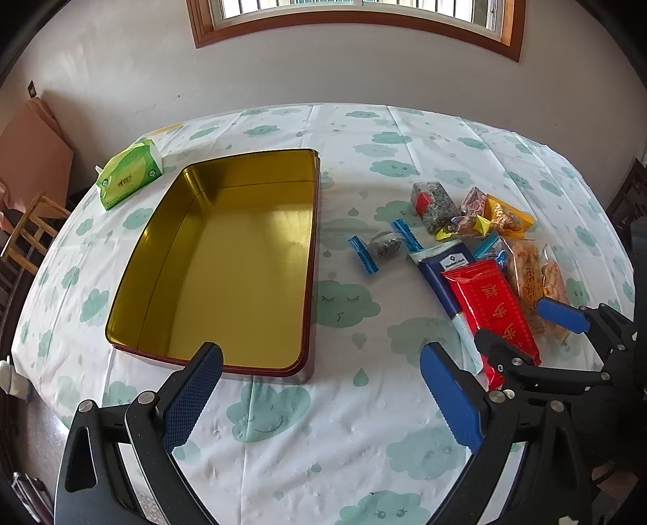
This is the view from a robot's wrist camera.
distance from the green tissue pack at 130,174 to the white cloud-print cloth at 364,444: 49.6 cm
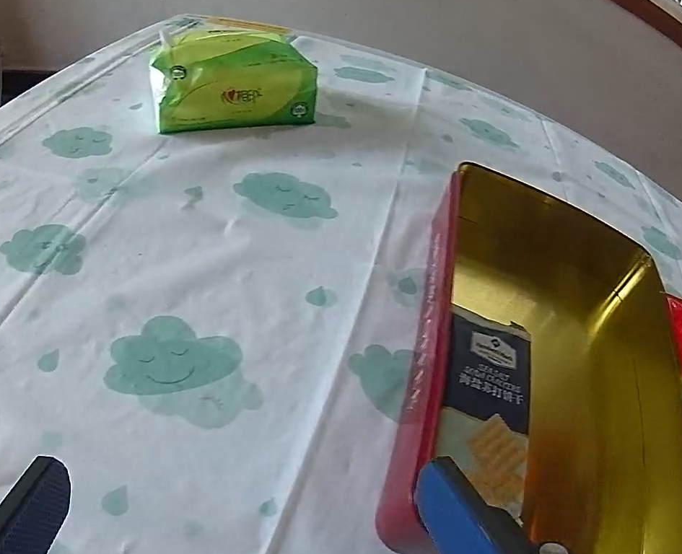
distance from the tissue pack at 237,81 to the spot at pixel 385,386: 25.8 cm
